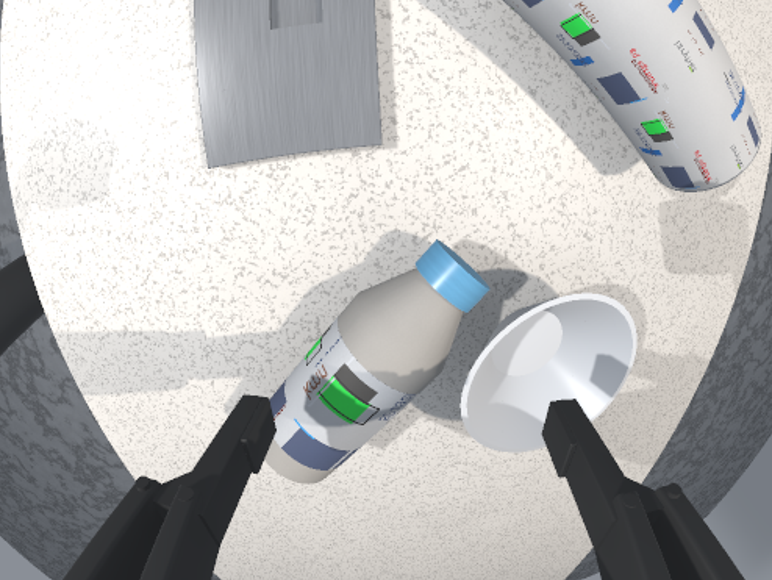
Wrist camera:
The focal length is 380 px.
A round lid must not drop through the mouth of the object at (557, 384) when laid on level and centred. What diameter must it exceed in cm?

9.5

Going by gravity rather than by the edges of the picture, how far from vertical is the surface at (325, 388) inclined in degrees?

47

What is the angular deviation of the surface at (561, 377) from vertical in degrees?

35

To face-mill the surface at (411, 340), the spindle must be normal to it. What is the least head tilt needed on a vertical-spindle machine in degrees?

28

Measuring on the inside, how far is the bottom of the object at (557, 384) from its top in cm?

3.6

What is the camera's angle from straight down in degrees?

27

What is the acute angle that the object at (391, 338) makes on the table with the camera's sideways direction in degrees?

50

